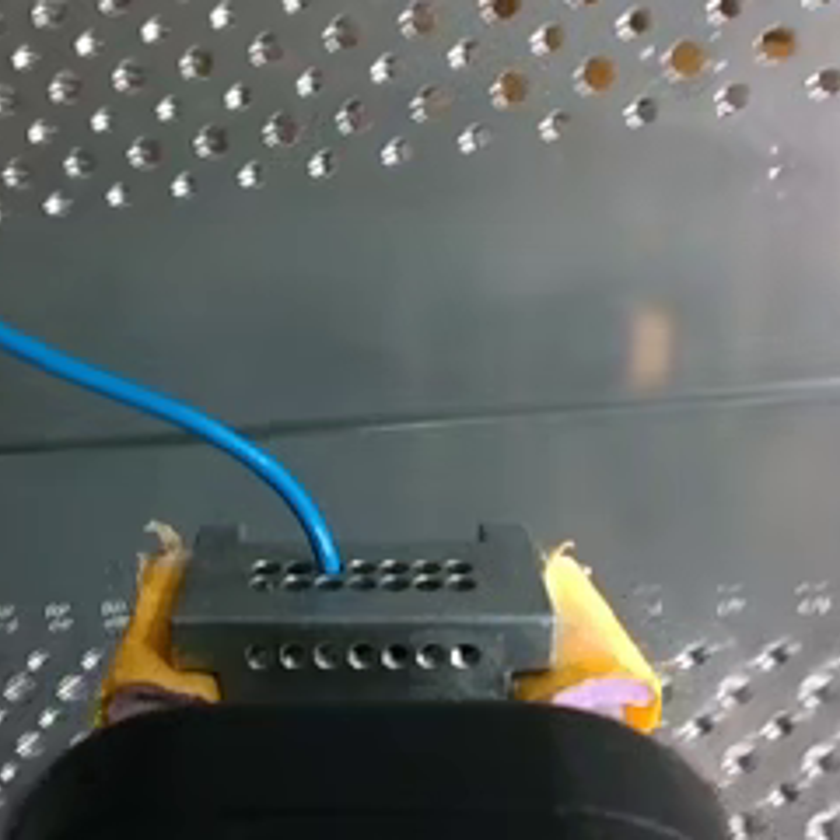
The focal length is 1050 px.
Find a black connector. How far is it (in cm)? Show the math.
Position in the image: (369, 631)
Endpoints: (176, 612), (551, 612)
Span in pixels = 551 - 176 = 375 px
Physical span ≈ 4.0 cm
Depth = focal length × physical span / span in pixels = 1050 × 4.0 / 375 = 11.2 cm
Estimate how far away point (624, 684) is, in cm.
11.4
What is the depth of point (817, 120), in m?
0.240
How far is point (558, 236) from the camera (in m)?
0.262
